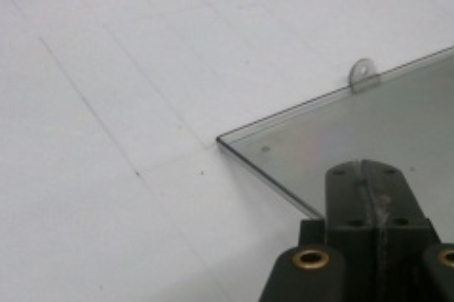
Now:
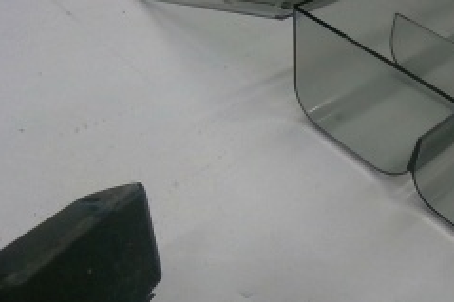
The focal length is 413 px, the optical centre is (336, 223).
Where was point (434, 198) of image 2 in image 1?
out of view
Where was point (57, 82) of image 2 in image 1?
out of view
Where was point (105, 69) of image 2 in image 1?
[180, 279]
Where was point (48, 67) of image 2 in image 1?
[112, 274]
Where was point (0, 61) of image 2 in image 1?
[55, 261]
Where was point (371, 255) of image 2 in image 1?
out of view
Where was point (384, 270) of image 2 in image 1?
out of view
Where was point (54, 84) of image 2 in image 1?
out of view
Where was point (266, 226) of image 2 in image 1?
out of view
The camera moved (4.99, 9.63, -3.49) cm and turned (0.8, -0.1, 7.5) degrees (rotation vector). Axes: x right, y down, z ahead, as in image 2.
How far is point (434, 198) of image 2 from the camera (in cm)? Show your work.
In image 1: out of view, so can't triangulate
Estimated depth ≈ 14.4 cm
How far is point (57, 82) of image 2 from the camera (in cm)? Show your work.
In image 1: out of view, so can't triangulate
Estimated depth ≈ 17.0 cm
